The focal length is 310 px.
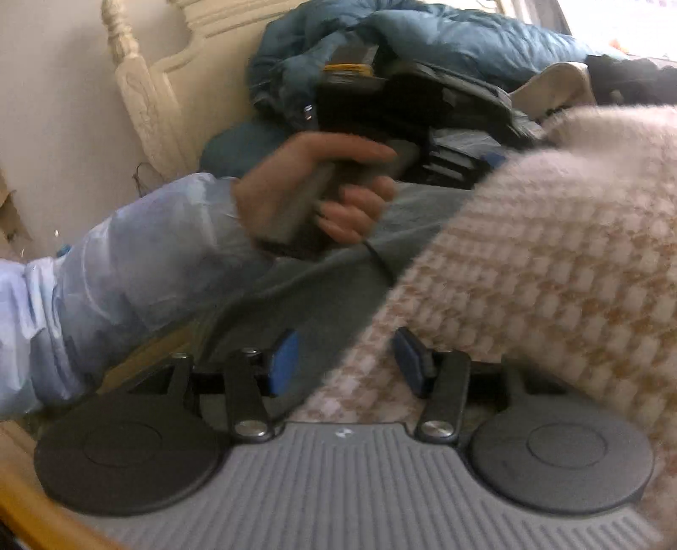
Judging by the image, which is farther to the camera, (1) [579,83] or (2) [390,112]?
(1) [579,83]

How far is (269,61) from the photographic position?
73.5 cm

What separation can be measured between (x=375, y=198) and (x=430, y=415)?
0.566ft

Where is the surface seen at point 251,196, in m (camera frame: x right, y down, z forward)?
(-0.067, -0.054, 0.213)

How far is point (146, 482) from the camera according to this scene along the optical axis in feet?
0.122

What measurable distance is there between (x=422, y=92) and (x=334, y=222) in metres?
0.109

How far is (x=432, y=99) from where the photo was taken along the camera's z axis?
0.597 ft

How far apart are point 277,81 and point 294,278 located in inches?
22.04

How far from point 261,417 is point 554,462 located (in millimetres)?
63

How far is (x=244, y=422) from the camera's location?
0.061m

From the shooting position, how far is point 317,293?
0.888ft

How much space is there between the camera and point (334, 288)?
0.883 ft

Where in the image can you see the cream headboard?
(143, 97)

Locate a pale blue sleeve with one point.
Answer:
(126, 262)

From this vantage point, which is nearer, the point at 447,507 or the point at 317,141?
the point at 447,507

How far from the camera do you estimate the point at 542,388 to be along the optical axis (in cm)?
7.0

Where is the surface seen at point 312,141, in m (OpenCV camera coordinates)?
(-0.023, -0.093, 0.210)

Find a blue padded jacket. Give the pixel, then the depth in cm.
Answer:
[423, 38], 55.2 cm

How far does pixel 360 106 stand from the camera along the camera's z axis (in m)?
0.207

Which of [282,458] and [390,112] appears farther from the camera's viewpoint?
[390,112]
